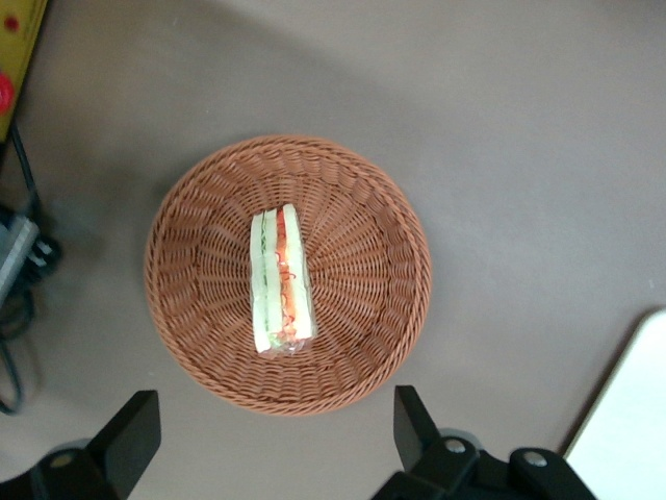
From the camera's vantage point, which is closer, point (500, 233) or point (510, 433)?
point (500, 233)

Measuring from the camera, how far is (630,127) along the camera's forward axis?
0.435 metres

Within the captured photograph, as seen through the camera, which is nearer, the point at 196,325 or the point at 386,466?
the point at 196,325

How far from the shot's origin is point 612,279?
0.462 metres

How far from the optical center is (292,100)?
1.428 ft

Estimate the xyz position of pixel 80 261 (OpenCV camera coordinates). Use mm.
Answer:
(-298, 8, 468)

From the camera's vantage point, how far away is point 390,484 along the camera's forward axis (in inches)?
3.33

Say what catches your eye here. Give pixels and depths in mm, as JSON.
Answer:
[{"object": "sandwich", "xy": [280, 278], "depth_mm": 372}, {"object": "basket", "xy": [385, 313], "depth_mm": 453}]

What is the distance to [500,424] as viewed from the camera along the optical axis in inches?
19.46

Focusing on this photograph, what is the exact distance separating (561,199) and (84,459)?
18.97 inches

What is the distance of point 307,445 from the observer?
1.650 feet

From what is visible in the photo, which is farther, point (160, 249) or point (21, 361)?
point (21, 361)

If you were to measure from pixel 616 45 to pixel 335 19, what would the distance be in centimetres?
29.6

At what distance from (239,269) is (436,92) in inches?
11.35

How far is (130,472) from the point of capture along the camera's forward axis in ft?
0.404

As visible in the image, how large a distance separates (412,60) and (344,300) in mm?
268

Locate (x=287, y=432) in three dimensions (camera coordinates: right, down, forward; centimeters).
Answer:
(-6.0, 22.0, 50.0)

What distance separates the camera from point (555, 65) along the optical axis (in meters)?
0.426
